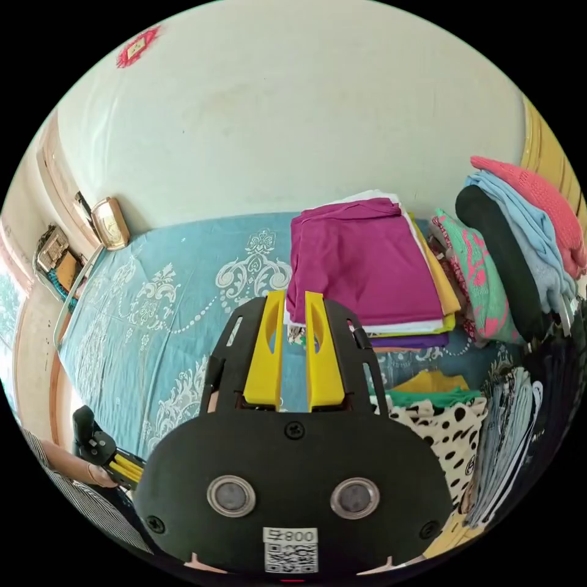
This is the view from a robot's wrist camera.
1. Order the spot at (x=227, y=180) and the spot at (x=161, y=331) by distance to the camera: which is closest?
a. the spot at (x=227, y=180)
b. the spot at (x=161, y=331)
b. the spot at (x=161, y=331)
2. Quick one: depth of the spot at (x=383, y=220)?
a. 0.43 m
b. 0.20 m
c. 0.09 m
a. 0.43 m
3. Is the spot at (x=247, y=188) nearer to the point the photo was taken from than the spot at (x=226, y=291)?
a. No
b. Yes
a. No
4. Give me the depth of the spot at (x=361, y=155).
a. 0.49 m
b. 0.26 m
a. 0.49 m
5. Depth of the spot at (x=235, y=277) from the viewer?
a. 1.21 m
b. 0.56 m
b. 0.56 m
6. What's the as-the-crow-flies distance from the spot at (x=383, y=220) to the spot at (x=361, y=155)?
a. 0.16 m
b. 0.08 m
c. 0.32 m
c. 0.32 m
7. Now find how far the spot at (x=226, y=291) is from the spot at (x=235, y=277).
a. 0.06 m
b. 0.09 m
a. 0.06 m
